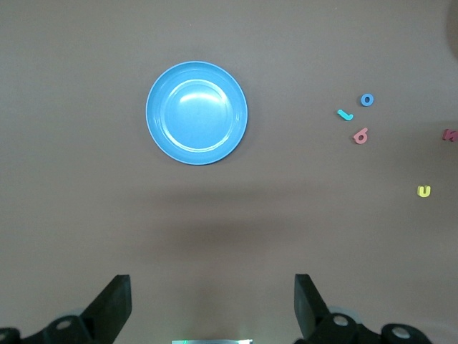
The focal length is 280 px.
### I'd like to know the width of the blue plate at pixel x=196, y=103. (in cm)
About 19.9 centimeters.

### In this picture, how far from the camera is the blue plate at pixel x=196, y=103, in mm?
About 556 millimeters.

